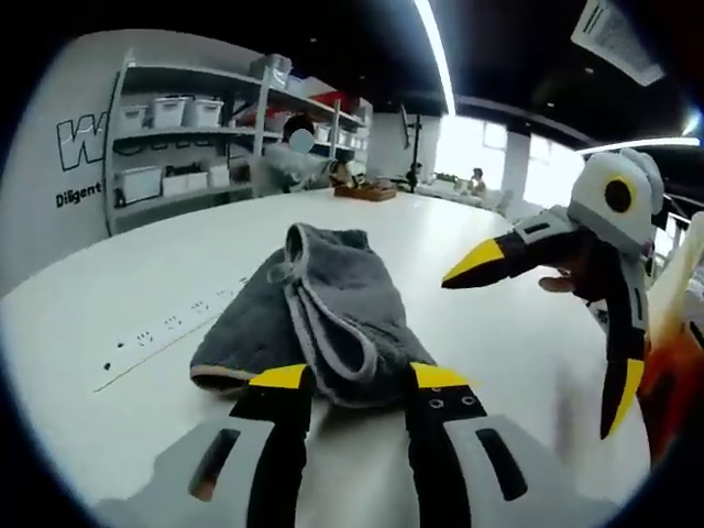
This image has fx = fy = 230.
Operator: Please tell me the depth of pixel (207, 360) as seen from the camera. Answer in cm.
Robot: roughly 12.5 cm
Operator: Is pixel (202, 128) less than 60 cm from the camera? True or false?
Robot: false
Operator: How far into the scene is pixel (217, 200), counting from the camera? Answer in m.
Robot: roughly 2.227 m
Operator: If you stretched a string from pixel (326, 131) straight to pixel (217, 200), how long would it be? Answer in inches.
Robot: roughly 74.0 in
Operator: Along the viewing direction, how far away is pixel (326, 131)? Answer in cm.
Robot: roughly 305.9 cm
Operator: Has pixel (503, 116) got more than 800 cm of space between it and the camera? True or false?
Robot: false
